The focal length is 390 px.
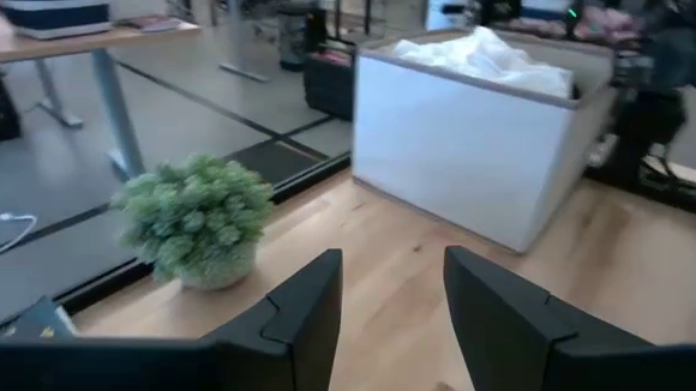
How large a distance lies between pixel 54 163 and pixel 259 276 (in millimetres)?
2512

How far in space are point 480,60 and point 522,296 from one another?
476 millimetres

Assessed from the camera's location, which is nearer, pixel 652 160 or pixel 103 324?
pixel 103 324

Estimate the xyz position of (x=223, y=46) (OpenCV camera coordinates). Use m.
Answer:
(-1.546, -1.859, 4.846)

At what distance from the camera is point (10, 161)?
2331mm

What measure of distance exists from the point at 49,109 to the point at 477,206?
351.6 cm

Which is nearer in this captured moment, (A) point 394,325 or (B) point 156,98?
(A) point 394,325

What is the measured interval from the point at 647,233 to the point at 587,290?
0.201m

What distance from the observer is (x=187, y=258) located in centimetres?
37.0

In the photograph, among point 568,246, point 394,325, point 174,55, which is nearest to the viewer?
point 394,325

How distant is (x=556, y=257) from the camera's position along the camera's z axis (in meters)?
0.514

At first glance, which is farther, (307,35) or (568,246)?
(307,35)

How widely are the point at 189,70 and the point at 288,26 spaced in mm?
1101

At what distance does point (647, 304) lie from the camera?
1.480 feet

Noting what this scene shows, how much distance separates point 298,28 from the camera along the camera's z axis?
12.847 feet

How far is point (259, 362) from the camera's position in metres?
0.045

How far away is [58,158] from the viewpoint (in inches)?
93.80

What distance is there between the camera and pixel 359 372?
0.361m

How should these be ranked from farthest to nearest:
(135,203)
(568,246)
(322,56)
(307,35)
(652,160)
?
(307,35)
(322,56)
(652,160)
(568,246)
(135,203)

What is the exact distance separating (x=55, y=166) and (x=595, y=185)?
8.903 feet

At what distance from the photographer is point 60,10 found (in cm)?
134.2

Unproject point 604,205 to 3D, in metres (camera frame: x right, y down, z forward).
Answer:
(0.422, 0.017, 0.630)

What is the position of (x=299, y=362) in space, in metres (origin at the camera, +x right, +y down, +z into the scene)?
(-0.008, 0.027, 0.063)
